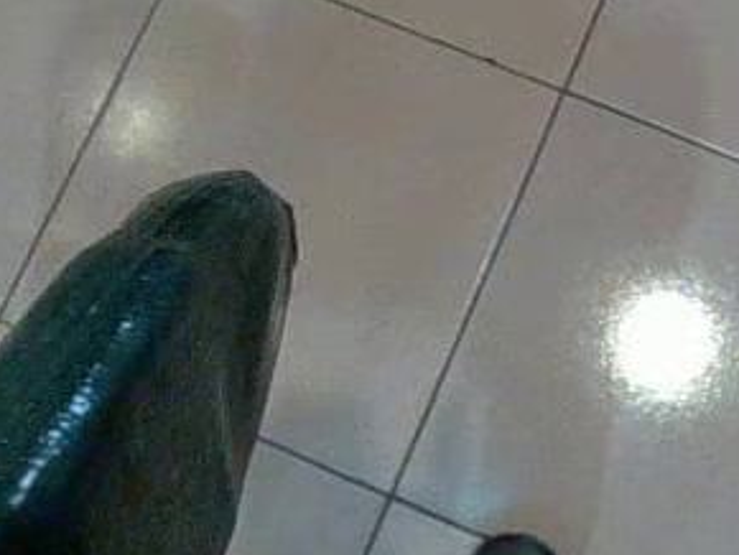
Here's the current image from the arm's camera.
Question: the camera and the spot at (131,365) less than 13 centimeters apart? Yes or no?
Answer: yes

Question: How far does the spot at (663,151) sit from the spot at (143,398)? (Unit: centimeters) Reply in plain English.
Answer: The 3D distance between the spot at (143,398) and the spot at (663,151) comes to 65.9 centimeters.

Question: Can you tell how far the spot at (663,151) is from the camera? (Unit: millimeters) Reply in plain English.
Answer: The distance between the lens and the spot at (663,151) is 686 millimeters.

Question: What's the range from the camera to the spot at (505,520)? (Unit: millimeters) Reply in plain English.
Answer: The spot at (505,520) appears at a camera distance of 674 millimeters.

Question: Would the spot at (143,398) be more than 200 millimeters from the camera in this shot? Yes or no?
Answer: no

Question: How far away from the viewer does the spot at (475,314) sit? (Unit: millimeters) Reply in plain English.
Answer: Relative to the camera, the spot at (475,314) sits at a depth of 693 millimeters.

